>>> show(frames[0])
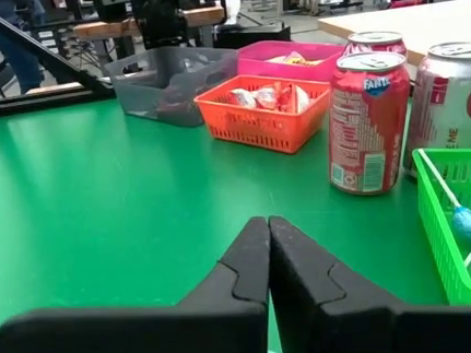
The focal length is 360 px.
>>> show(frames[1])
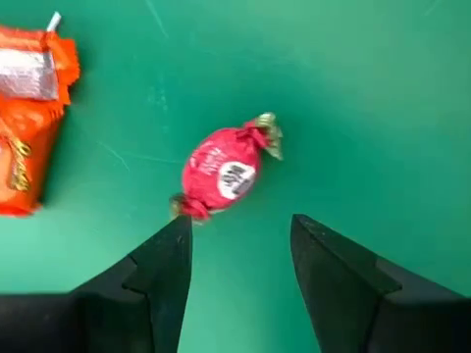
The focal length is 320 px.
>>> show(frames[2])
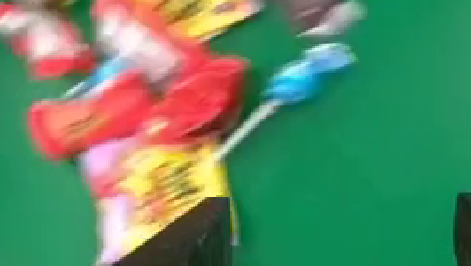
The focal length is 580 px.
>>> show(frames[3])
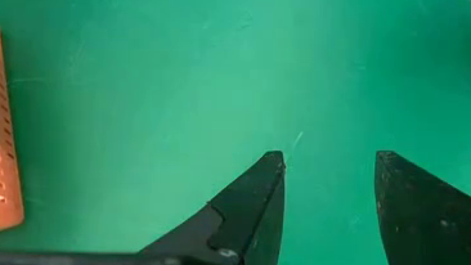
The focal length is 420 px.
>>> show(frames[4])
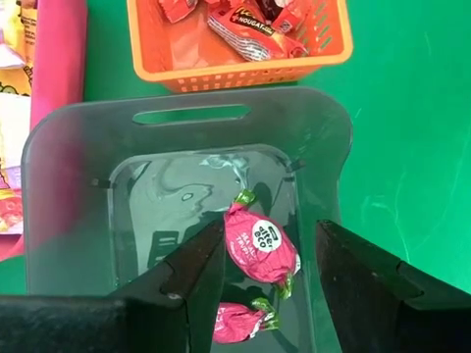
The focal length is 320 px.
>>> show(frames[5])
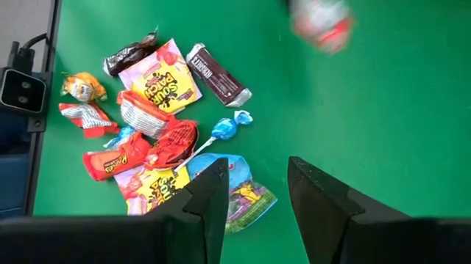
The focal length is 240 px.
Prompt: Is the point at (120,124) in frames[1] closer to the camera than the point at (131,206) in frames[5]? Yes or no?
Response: Yes

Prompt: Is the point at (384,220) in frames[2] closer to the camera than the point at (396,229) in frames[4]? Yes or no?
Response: No

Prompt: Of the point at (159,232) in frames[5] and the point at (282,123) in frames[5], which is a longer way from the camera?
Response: point at (282,123) in frames[5]

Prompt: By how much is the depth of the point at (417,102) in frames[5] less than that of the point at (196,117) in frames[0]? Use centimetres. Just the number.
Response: 29.0

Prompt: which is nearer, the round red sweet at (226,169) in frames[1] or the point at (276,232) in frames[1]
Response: round red sweet at (226,169) in frames[1]

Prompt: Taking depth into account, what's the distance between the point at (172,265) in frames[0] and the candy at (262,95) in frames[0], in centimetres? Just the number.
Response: 25.2

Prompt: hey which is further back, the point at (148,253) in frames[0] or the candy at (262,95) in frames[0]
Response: candy at (262,95) in frames[0]

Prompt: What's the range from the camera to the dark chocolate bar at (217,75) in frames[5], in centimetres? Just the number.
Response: 25.8

